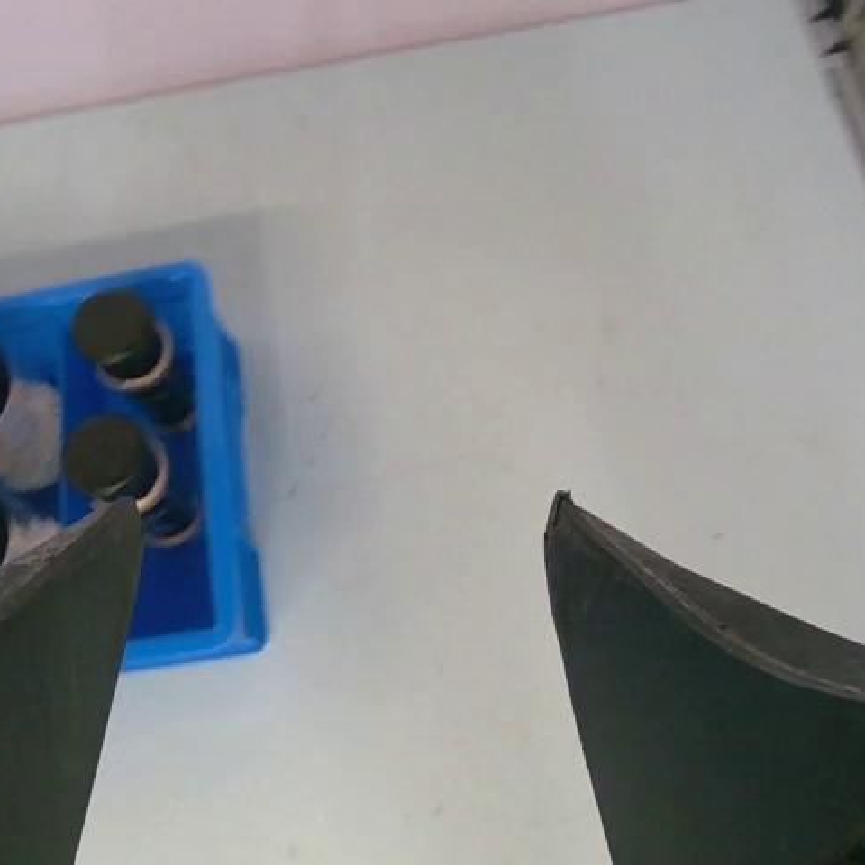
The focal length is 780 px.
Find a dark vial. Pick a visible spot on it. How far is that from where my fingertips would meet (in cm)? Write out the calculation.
Where the fingertips would meet: pixel (340, 521), depth ≈ 14.9 cm
Dark vial: pixel (121, 337), depth ≈ 36.4 cm
Ahead = object depth - fingertip depth = 36.4 - 14.9 = 21.5 cm
Right of the fingertips ≈ -10.5 cm
Down from the fingertips ≈ -6.1 cm
Distance = √(ahead² + right² + down²) = √(21.5² + (-10.5)² + (-6.1)²) = 24.7 cm
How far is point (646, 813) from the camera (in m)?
0.100
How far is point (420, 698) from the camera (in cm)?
40.1
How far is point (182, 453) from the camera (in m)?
0.450
